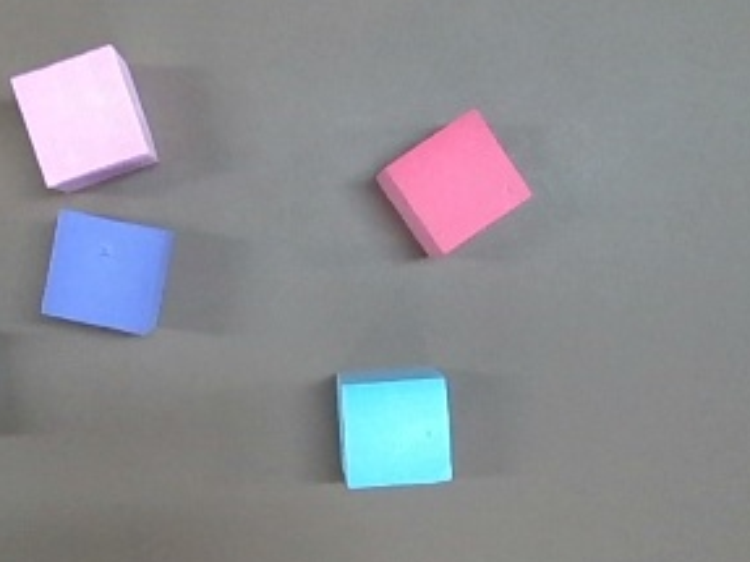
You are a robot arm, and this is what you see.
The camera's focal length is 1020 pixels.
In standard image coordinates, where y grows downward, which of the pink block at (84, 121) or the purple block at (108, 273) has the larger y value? the purple block
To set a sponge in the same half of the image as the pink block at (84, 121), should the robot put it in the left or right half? left
